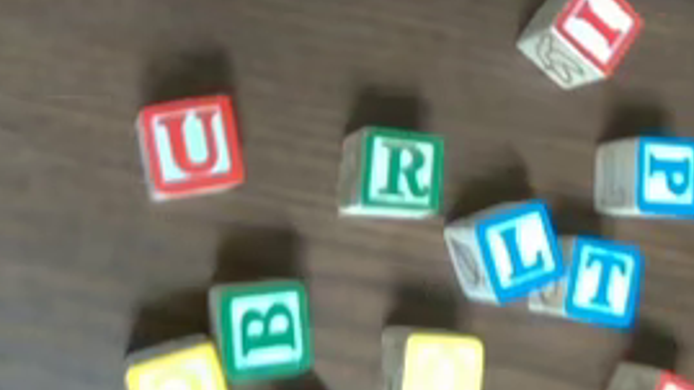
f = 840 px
Input: Is the width of the red-bordered cube @ column 189, row 130 above 3 in?
Output: no
